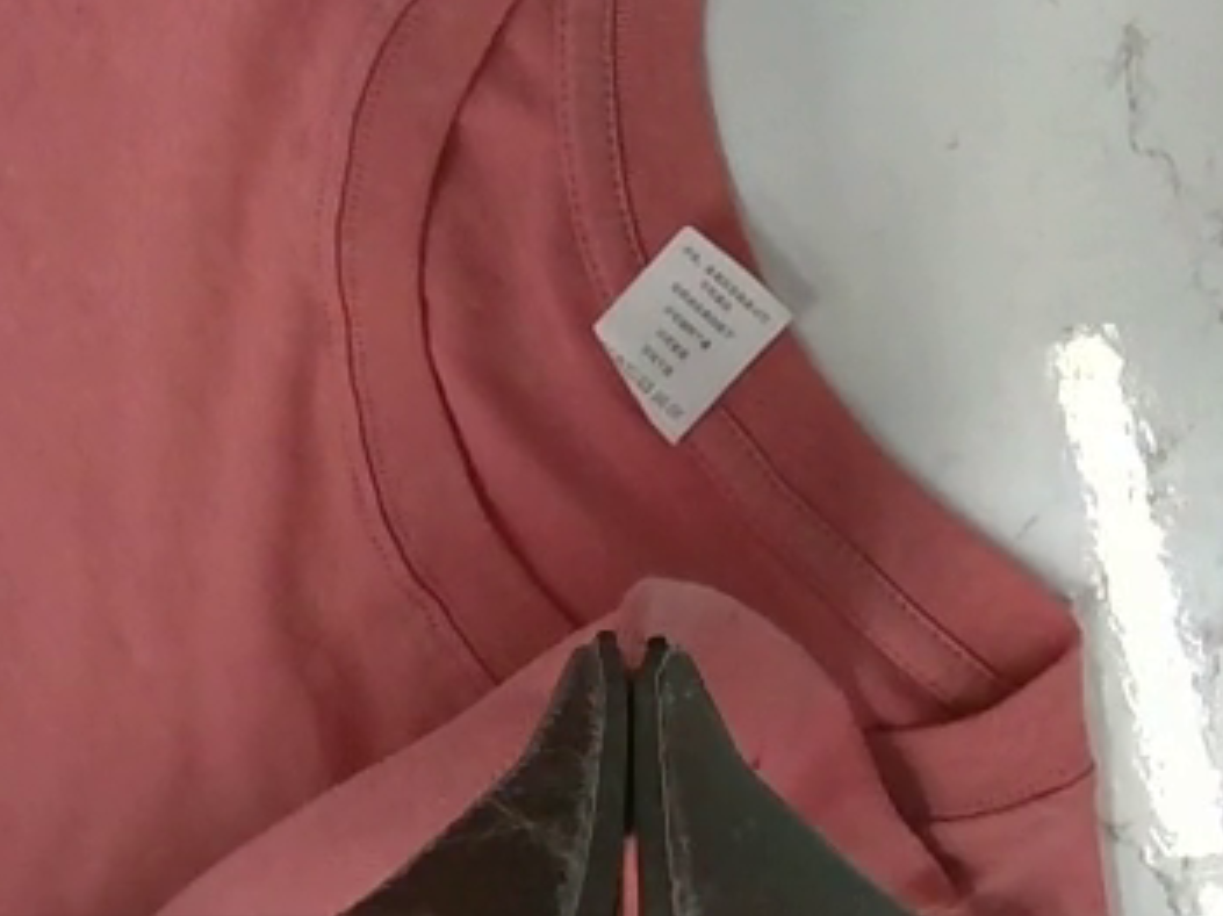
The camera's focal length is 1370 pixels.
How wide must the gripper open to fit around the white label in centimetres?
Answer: 3.0
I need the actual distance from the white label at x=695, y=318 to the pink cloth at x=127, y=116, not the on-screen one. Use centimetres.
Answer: 12.3
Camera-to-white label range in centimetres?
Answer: 25.0
